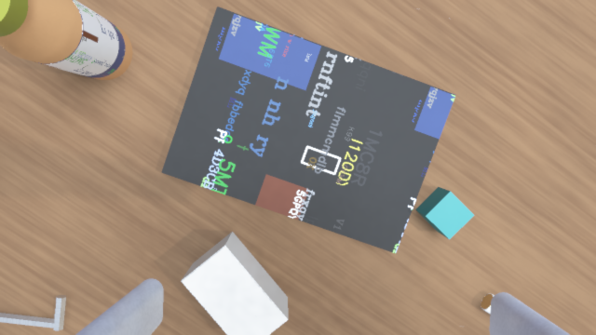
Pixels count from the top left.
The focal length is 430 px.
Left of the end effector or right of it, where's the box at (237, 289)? That's left.
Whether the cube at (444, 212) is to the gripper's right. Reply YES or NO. YES
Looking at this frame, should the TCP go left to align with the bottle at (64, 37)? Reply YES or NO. YES
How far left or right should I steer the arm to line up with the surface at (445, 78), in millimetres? 101 millimetres to the right, roughly.
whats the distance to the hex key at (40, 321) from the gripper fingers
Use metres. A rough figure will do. It measures 0.29 metres.
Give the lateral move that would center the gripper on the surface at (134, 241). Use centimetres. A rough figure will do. 14 centimetres to the left.
